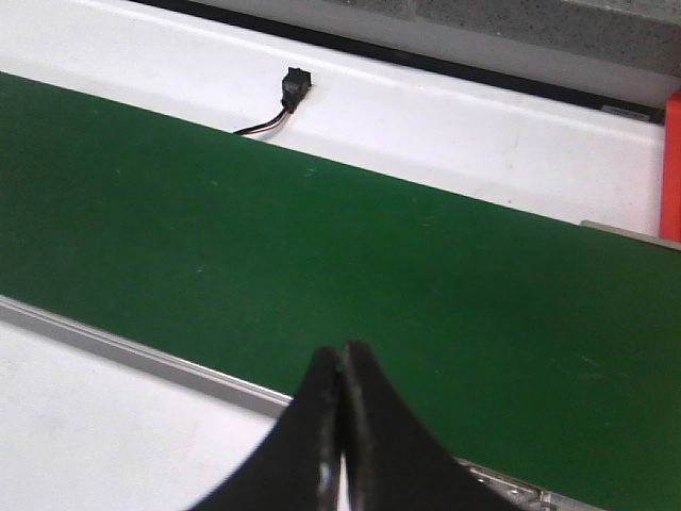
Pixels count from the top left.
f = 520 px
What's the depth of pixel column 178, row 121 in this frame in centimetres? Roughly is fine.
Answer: From the lens, pixel column 178, row 121 is about 35 cm away.
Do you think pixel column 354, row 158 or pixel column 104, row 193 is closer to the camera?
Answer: Of pixel column 354, row 158 and pixel column 104, row 193, the lower depth value goes to pixel column 104, row 193.
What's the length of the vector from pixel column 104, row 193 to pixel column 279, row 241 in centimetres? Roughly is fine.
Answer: The distance of pixel column 104, row 193 from pixel column 279, row 241 is about 12 cm.
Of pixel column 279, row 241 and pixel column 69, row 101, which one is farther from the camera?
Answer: From the camera's viewpoint, the farther of pixel column 69, row 101 and pixel column 279, row 241 is pixel column 69, row 101.
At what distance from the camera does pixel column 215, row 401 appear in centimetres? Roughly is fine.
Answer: Relative to the camera, pixel column 215, row 401 sits at a depth of 33 cm.
